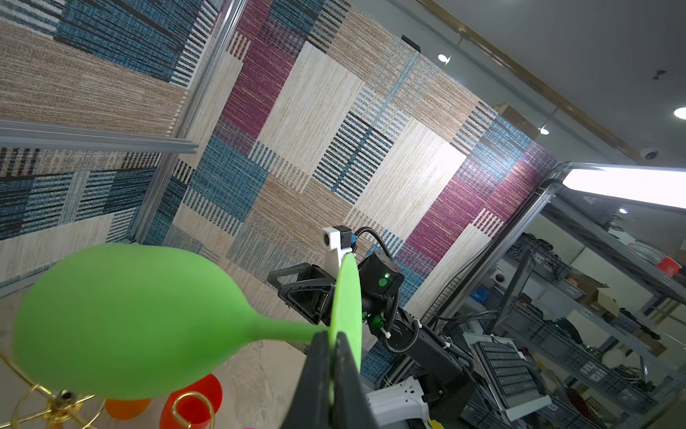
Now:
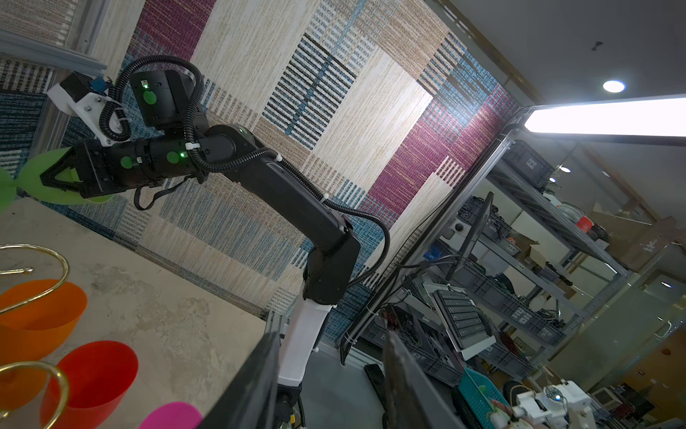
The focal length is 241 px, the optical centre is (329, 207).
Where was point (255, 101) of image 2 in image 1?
[307, 165]
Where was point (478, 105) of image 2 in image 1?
[513, 162]
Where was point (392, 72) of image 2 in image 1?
[426, 137]
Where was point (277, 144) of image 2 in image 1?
[324, 199]
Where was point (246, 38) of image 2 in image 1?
[302, 118]
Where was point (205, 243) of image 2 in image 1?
[260, 282]
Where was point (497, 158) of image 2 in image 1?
[538, 209]
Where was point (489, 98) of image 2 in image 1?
[524, 154]
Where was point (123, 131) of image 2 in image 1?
moved
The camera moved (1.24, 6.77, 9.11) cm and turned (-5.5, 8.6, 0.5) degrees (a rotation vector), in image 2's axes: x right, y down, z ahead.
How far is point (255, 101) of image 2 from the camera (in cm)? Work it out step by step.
Match in image 1: (307, 165)
Lens distortion: small, but non-square pixels can throw off triangulation
Depth by eye ≈ 62.8 cm
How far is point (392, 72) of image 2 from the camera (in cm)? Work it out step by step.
Match in image 1: (426, 137)
Lens distortion: small, but non-square pixels can throw off triangulation
Depth by eye ≈ 62.6 cm
